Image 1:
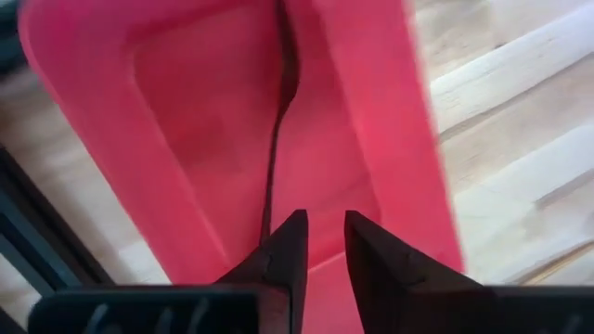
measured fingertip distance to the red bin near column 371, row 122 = 0.103 m
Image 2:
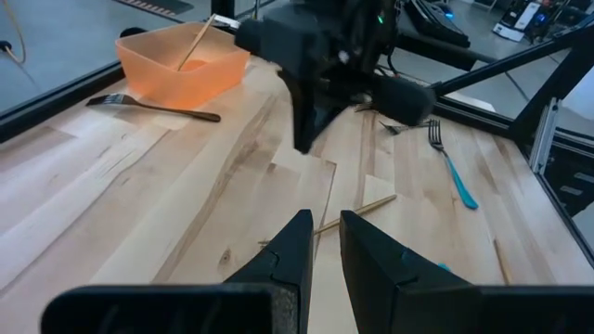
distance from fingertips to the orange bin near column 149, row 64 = 0.400 m
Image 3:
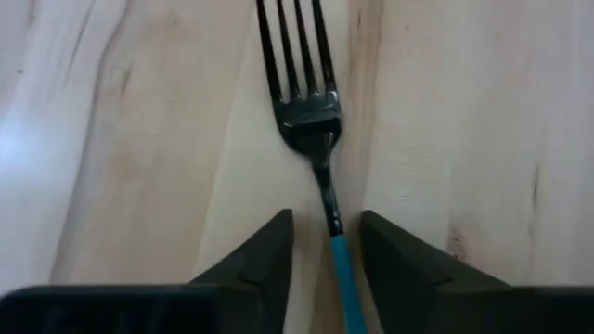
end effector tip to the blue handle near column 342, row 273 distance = 0.026 m
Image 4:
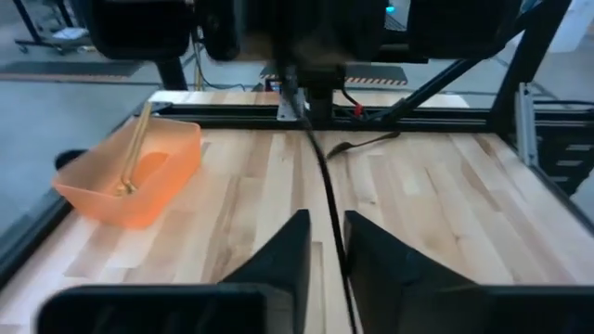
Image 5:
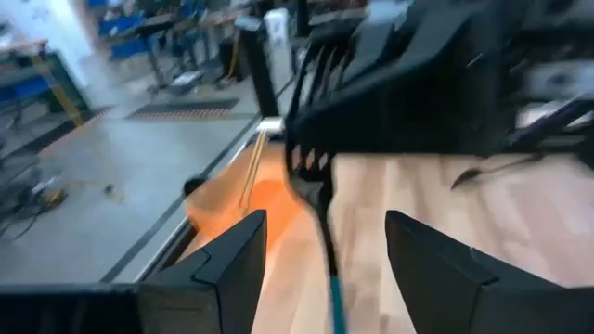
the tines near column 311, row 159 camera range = 0.115 m
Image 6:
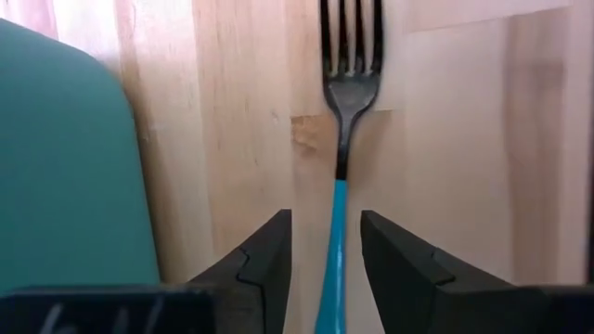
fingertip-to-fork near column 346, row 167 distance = 0.022 m
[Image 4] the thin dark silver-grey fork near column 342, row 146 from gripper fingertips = 0.447 m
